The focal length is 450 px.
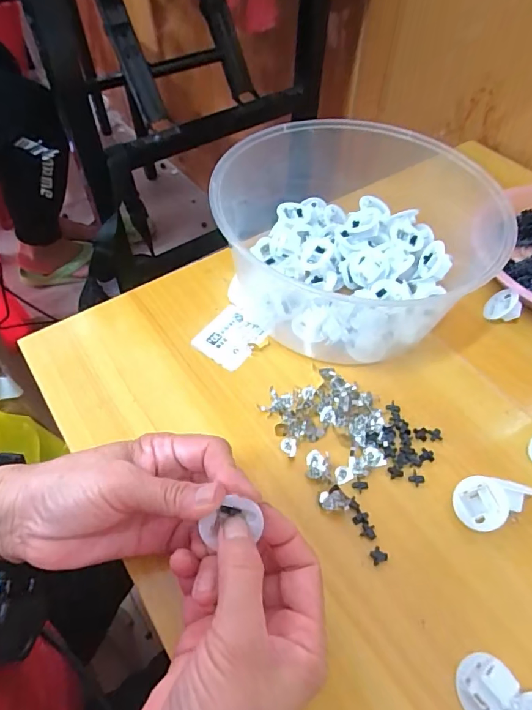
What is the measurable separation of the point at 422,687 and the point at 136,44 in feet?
2.18

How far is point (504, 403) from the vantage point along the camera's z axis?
1.175ft

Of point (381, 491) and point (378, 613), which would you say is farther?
point (381, 491)

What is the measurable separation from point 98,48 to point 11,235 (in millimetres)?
522

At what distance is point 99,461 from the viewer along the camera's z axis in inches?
9.58

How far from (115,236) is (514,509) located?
56.2 cm

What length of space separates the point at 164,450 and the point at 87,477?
4.4 centimetres

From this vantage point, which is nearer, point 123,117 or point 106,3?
point 106,3

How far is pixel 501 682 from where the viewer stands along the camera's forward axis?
0.24 metres

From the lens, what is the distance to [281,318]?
15.55 inches

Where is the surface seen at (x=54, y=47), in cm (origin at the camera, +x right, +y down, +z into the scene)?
(-48.4, -70.4, 102.7)

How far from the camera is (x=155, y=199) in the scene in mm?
1364

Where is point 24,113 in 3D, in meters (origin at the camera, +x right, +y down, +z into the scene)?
(-0.391, -0.391, 0.727)

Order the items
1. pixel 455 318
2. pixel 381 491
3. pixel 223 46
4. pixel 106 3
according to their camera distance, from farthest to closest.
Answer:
pixel 223 46
pixel 106 3
pixel 455 318
pixel 381 491

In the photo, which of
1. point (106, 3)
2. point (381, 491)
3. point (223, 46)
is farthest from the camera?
point (223, 46)

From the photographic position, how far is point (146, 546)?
0.27 meters

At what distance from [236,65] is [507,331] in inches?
18.88

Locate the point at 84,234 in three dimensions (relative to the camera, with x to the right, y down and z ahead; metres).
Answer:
(-0.459, -0.304, 1.130)

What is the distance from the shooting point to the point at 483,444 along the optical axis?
334 millimetres

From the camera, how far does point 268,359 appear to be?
1.230 feet

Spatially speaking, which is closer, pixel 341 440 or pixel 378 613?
pixel 378 613

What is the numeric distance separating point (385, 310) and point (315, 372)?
0.09 m

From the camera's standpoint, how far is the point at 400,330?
38.1 centimetres
